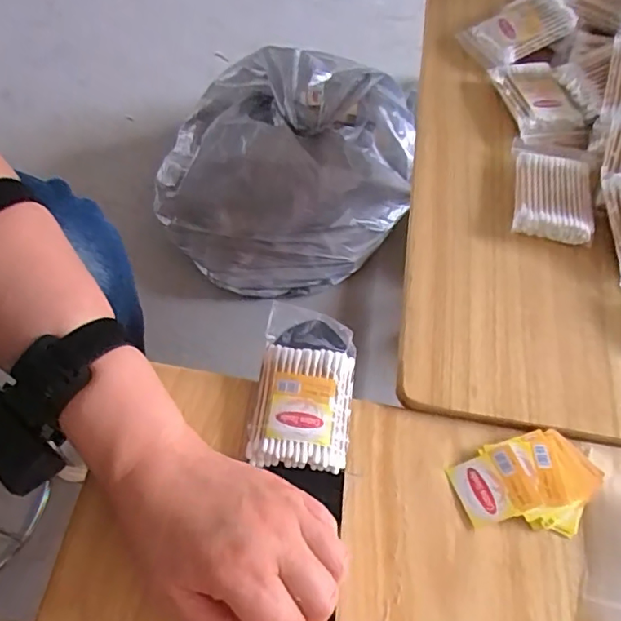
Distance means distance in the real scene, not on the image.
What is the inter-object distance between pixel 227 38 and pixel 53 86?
45.0 cm

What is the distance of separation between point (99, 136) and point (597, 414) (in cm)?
125.2

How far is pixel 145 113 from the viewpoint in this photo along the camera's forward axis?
1.227 m

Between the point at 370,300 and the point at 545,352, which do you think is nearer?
the point at 545,352

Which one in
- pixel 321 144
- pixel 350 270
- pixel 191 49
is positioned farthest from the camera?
pixel 191 49

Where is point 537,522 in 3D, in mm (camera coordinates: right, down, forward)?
(133, 124, 320)

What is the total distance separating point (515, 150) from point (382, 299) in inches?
21.75

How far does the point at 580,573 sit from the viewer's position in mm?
315

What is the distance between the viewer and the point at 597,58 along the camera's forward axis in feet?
1.641

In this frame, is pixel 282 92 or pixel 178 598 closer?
pixel 178 598

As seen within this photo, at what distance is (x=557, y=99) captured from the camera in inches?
19.59

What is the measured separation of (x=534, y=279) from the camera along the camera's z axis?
41.1 centimetres

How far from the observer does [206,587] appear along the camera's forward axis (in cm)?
24.5

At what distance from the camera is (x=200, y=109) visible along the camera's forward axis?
3.529 feet

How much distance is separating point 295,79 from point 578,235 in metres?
0.665

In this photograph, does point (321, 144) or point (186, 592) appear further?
point (321, 144)

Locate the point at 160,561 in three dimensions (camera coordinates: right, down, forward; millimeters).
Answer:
(-73, 122, 254)

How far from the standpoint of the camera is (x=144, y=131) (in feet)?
4.040

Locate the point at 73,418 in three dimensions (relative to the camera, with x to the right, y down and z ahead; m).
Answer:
(-0.124, 0.057, 0.278)

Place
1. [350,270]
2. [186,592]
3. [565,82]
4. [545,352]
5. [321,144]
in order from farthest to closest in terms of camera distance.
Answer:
1. [350,270]
2. [321,144]
3. [565,82]
4. [545,352]
5. [186,592]

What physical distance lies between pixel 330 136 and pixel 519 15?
0.383 meters

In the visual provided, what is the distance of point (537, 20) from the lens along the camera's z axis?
0.529m

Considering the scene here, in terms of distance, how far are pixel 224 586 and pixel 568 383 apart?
25.5 cm
